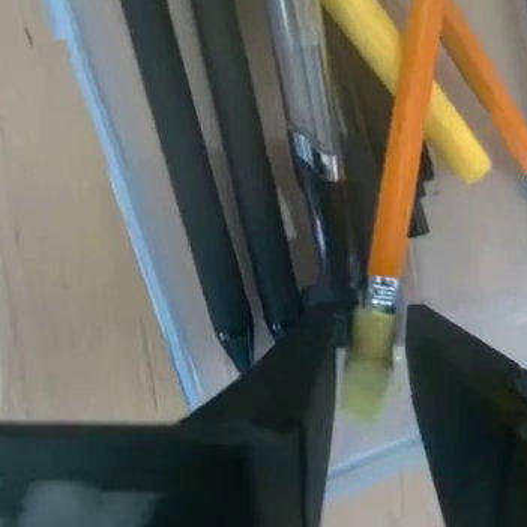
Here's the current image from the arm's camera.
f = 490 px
Prompt: Work out how far left or right the orange pencil at (403, 153) is from the claw. Use cm. Leave out the unit. Use signs: + is left.
Response: -0.6

Prompt: Project the fingertip-to-orange pencil at (403, 153) vector onto the approach axis: how long is it (cm)? Leave out the unit.
Response: 1.1

Prompt: In the tool frame, what's the up-or-down component of the offset to the orange pencil at (403, 153) from the tool axis (cm)? Leave out the unit. Use signs: + is up.
Response: 3.9

